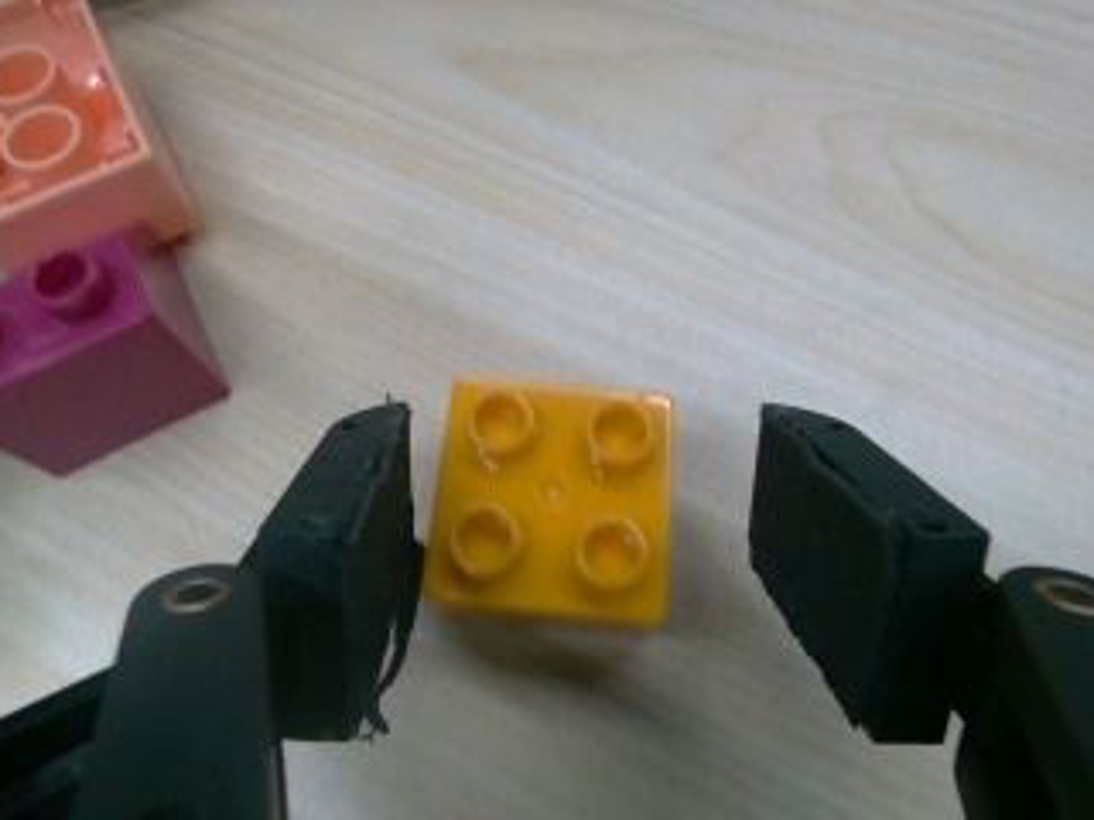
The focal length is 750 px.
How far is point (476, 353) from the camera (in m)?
0.130
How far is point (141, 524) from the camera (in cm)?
12.0
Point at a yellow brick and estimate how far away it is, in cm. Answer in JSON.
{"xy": [552, 500], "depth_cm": 10.6}
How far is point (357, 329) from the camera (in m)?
0.132
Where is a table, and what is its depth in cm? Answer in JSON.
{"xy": [904, 189], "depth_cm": 14.1}
